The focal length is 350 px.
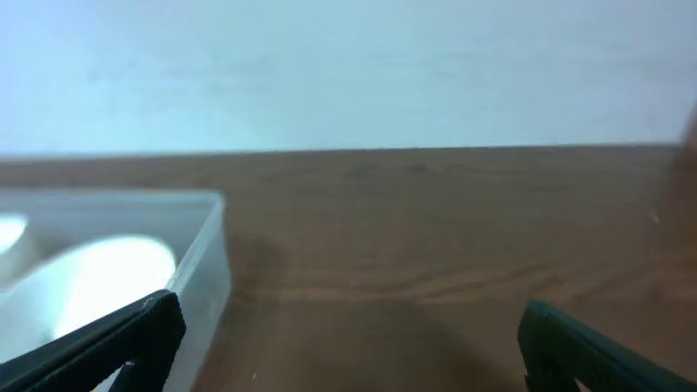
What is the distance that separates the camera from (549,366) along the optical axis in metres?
0.082

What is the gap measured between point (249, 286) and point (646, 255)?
0.400m

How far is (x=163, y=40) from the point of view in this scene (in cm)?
52.5

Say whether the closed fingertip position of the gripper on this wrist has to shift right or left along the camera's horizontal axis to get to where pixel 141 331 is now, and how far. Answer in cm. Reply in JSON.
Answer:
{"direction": "left", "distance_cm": 4.5}

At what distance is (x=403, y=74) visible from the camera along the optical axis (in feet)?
1.738

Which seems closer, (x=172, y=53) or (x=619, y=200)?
(x=619, y=200)

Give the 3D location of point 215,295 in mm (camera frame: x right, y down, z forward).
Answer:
(-110, 86, 299)

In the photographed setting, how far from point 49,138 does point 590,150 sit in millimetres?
921

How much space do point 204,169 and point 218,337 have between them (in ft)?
1.086

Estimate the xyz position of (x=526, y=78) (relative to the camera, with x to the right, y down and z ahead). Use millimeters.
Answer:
(270, -172, 524)

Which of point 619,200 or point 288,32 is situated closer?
point 619,200

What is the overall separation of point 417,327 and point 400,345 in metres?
0.024

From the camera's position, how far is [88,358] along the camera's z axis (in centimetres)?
6.4

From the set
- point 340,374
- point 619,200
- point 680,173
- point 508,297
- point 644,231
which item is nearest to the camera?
point 340,374

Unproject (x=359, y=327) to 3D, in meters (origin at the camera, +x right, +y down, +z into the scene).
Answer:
(0.012, 0.111, 0.293)

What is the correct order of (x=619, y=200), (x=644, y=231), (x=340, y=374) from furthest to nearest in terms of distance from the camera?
(x=619, y=200) → (x=644, y=231) → (x=340, y=374)

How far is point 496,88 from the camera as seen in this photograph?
1.750 ft

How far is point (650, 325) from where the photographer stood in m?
0.286

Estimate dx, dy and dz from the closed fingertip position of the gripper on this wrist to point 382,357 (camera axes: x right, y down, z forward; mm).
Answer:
(29, 90, 174)

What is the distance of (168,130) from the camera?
1.957ft

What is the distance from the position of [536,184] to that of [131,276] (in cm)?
48.5

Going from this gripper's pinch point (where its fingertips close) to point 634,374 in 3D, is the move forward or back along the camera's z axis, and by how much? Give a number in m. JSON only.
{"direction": "back", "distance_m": 0.036}

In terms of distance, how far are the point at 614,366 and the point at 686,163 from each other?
2.157ft

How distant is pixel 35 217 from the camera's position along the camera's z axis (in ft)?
1.042

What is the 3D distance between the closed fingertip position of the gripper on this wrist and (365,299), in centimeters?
23.3

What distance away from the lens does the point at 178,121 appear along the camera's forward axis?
589 millimetres
